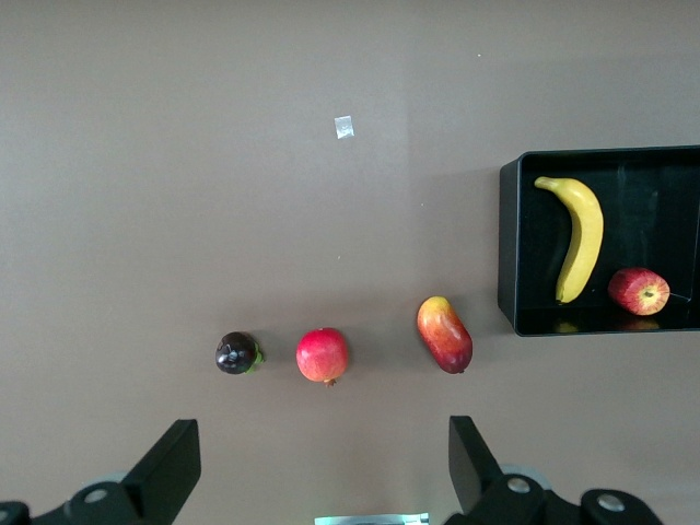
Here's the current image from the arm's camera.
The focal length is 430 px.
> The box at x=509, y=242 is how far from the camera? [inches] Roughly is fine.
23in
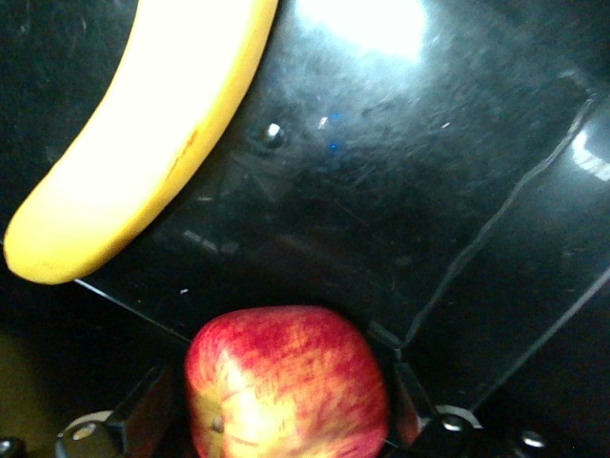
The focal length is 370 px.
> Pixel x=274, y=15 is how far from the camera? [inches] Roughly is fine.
5in
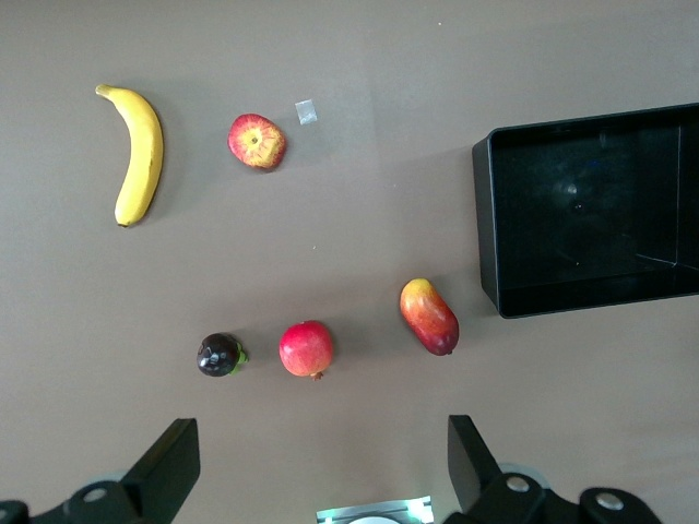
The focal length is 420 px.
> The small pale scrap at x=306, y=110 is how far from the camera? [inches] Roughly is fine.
23in
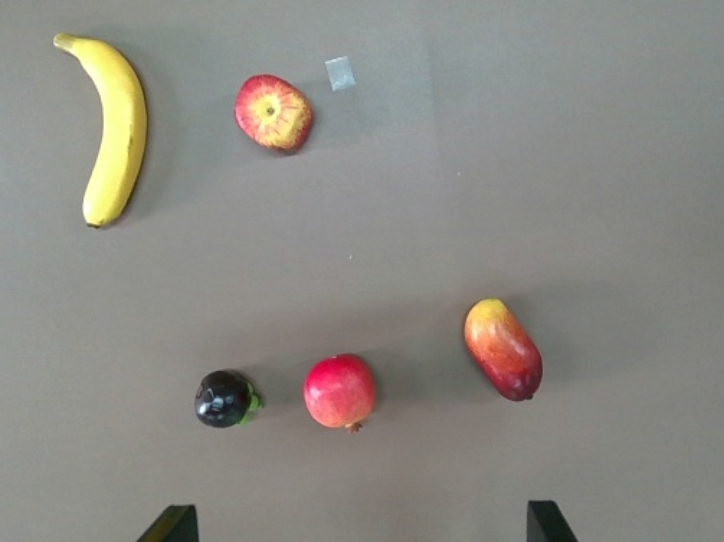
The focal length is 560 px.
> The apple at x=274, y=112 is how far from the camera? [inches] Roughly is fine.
21in
